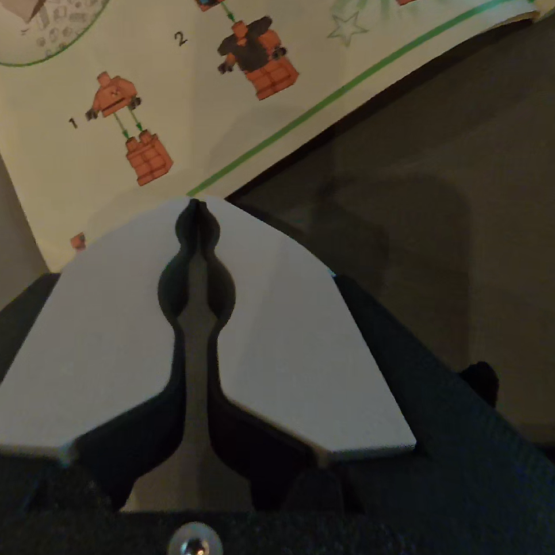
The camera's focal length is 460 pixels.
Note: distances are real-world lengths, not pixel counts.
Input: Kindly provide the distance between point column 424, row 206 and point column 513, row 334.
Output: about 46 millimeters
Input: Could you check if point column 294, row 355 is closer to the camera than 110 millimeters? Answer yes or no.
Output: yes
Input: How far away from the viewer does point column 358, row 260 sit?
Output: about 159 millimeters
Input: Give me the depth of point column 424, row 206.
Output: about 161 millimeters
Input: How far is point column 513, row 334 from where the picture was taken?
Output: about 154 millimeters
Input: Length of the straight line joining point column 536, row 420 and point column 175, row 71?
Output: about 156 millimeters
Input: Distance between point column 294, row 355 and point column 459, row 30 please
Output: about 122 millimeters
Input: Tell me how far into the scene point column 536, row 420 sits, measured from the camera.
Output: about 151 millimeters
